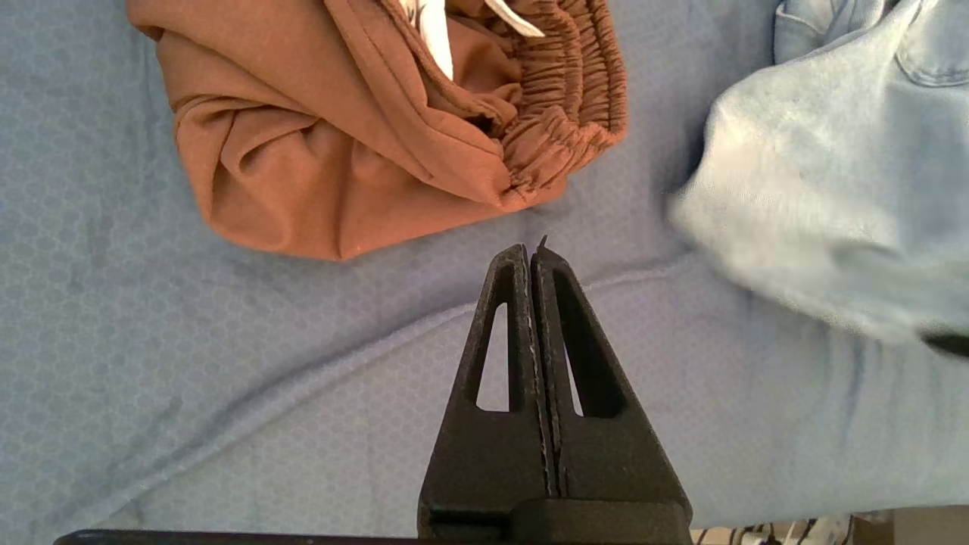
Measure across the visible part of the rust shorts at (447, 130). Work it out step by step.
Physical span: about 20.6 cm
Opposite edges: (174, 130), (626, 130)
Span in pixels = 626 - 174 = 452 px
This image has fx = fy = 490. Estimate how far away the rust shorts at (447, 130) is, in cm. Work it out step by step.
Distance = focal length * physical span / span in pixels = 490 * 20.6 / 452 = 22.3 cm
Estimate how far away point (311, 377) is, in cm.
25.7
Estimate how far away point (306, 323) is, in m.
0.26
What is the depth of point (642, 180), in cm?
34.0
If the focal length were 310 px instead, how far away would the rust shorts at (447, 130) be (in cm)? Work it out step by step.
Distance = focal length * physical span / span in pixels = 310 * 20.6 / 452 = 14.1 cm
